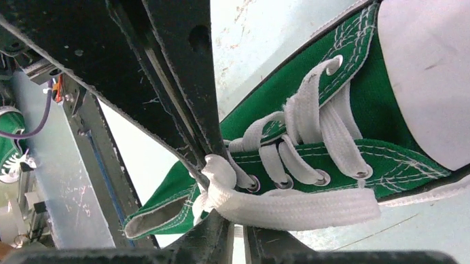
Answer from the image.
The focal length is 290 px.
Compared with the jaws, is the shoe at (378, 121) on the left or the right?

The shoe at (378, 121)? right.

